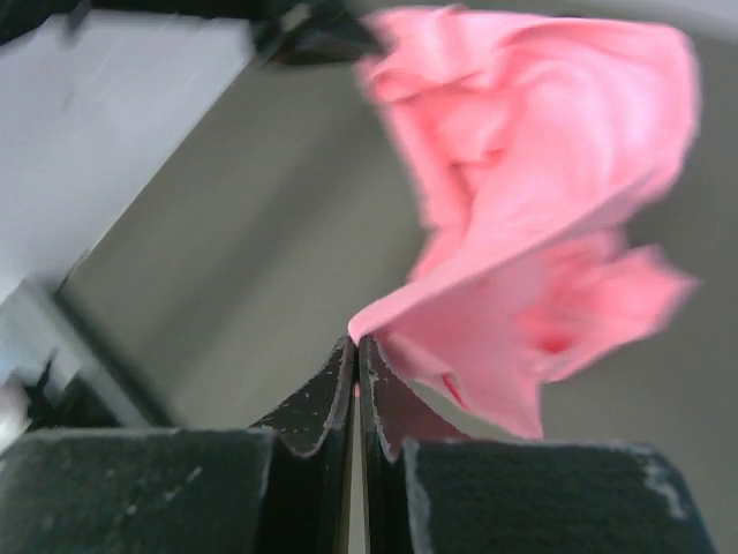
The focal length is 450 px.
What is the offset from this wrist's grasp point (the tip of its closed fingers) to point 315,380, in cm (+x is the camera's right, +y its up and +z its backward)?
(-0.9, -0.3, 4.5)

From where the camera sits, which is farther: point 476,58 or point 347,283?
point 347,283

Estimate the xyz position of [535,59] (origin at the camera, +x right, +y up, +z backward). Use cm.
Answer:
(11.2, 14.8, -30.0)

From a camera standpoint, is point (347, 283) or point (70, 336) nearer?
point (347, 283)

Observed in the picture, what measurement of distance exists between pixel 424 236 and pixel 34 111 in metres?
0.528

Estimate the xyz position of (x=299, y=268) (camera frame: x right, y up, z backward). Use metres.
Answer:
(-0.082, 0.015, -0.535)

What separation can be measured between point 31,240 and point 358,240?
504 mm

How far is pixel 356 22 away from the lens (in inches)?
12.71

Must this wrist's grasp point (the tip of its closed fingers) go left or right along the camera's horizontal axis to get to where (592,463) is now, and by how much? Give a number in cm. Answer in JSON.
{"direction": "right", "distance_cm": 2.0}

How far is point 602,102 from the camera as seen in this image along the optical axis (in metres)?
0.275

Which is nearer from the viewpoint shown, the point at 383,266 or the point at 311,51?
the point at 311,51

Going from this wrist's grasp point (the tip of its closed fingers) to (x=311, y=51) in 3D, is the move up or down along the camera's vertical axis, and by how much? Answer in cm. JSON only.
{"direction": "up", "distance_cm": 18.2}

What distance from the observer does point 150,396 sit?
54.1cm

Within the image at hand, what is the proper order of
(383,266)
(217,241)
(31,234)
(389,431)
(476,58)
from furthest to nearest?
1. (31,234)
2. (217,241)
3. (383,266)
4. (476,58)
5. (389,431)

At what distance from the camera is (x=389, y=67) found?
34.0 centimetres

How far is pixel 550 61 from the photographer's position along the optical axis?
0.296m

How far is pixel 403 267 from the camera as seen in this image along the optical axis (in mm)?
496

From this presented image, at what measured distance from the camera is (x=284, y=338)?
51.1cm

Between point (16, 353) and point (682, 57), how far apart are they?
2.647 feet

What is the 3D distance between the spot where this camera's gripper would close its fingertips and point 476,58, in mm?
255

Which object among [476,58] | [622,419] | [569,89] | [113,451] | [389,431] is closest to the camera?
[113,451]

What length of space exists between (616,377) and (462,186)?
220 millimetres

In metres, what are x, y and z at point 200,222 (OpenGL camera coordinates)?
(-0.226, 0.079, -0.604)

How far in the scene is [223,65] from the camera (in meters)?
0.726

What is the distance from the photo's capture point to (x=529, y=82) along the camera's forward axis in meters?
0.304

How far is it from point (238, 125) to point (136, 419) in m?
0.410

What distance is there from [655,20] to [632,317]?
0.350 m
